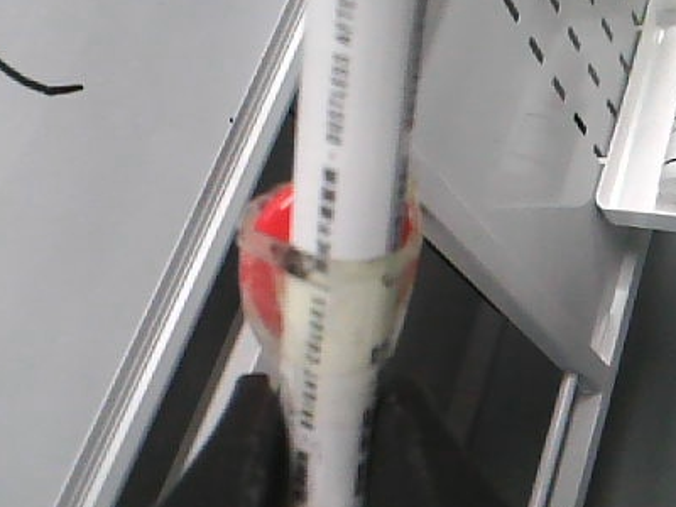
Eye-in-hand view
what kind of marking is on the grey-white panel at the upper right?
rows of short dark slots

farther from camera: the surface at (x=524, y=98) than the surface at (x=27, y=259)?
Yes.

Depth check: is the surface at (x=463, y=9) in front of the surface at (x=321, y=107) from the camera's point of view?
No.

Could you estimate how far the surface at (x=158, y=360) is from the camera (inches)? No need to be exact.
About 11 in.

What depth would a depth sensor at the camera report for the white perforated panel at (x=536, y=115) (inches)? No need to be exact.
About 20 in.

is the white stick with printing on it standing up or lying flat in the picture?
it looks roughly upright in the picture, with a slight tilt.

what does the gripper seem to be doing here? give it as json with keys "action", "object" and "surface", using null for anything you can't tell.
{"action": "holding, maybe to write or draw", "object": "white marker-like stick with printed text", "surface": null}

